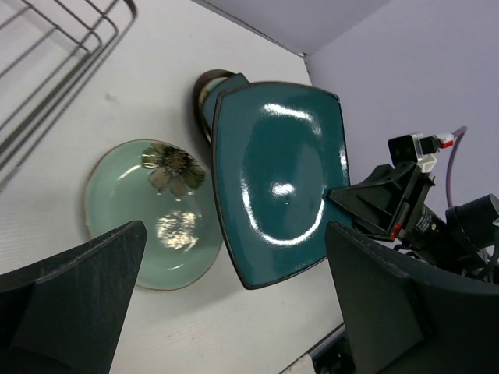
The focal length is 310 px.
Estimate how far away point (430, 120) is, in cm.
73.5
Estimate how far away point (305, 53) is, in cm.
93.2
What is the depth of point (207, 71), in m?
0.56
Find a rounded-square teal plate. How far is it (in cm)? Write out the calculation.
Pixel: (281, 187)
Edges: (269, 81), (292, 275)
Apparent span = √((292 − 269)² + (275 − 81)²) = 195 px
Actual span ≈ 17.5 cm
Distance = focal length × actual span / apparent span = 310 × 17.5 / 195 = 27.8 cm
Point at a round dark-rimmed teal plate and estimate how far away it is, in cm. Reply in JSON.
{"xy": [207, 97], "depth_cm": 48.0}
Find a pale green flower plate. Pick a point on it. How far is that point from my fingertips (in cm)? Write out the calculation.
Where the fingertips would meet: pixel (234, 226), depth ≈ 14.9 cm
Pale green flower plate: pixel (148, 210), depth ≈ 38.9 cm
Forward = object depth − fingertip depth = 38.9 − 14.9 = 24.0 cm
Right of the fingertips ≈ -11.9 cm
Down from the fingertips ≈ 0.8 cm
Straight-line distance = √(forward² + right² + down²) = √(24.0² + (-11.9)² + 0.8²) = 26.8 cm
